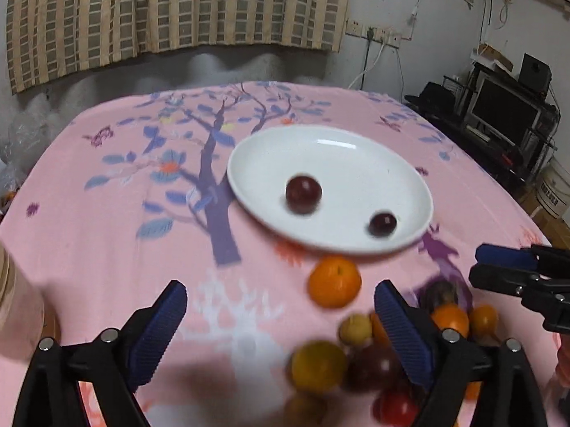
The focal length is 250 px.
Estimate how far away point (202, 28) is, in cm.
73.1
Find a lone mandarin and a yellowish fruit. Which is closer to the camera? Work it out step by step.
Lone mandarin: at (334, 282), depth ≈ 18.8 cm
Yellowish fruit: at (318, 364), depth ≈ 13.8 cm
Depths: 13.8 < 18.8
Closer to the camera: yellowish fruit
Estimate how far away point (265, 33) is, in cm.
81.3
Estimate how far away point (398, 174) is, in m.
0.342
